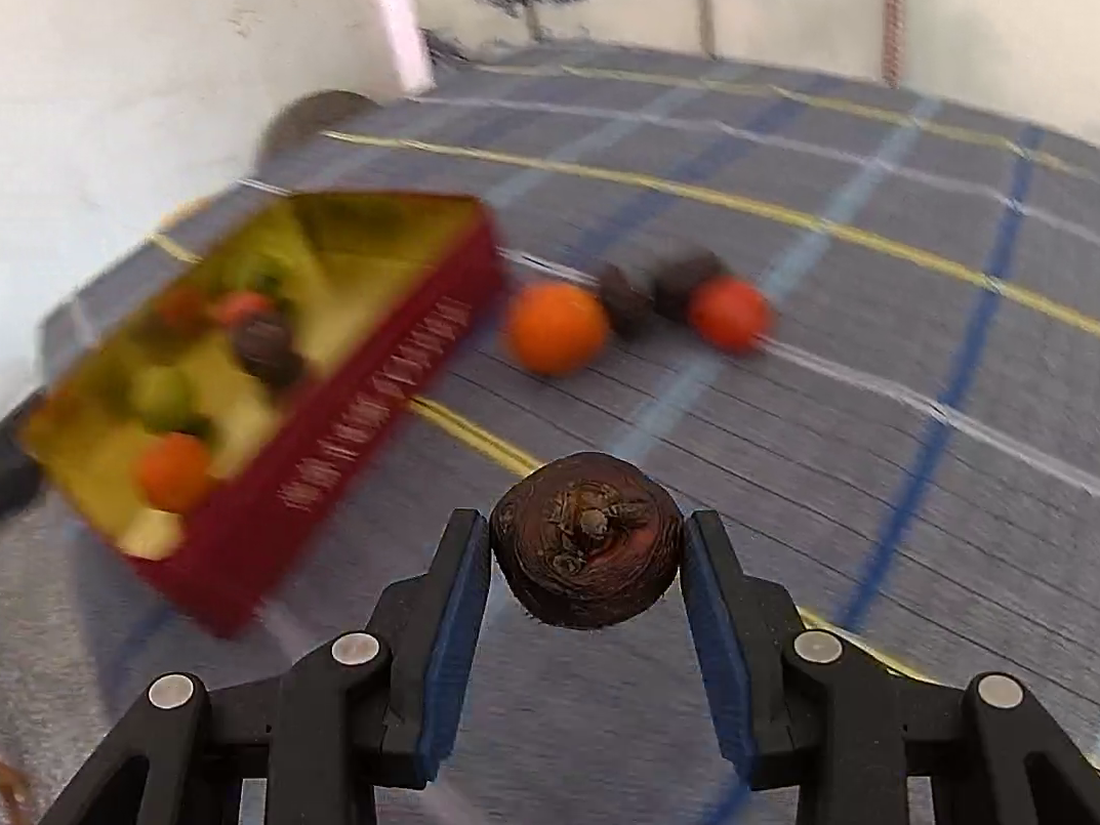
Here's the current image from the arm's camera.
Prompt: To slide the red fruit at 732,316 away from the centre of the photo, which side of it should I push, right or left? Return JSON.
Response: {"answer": "left"}

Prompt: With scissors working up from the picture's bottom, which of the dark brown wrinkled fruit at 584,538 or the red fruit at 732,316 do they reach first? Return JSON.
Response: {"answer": "the dark brown wrinkled fruit"}

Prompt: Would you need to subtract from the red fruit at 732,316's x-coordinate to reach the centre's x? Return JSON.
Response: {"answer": "yes"}

